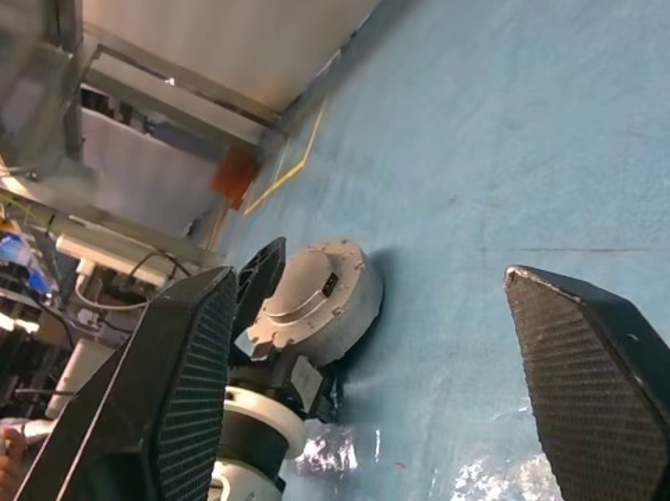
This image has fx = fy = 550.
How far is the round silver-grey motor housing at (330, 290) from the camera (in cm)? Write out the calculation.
Physical span ~ 8.4 cm
Edges: (297, 348), (357, 244)
Apparent span = sqrt((357 - 297)**2 + (348 - 244)**2) = 120 px
Depth = focal length * physical span / apparent span = 550 * 8.4 / 120 = 38.5 cm
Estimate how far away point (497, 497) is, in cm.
21.2
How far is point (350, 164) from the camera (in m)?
0.570
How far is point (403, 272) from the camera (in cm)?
35.8
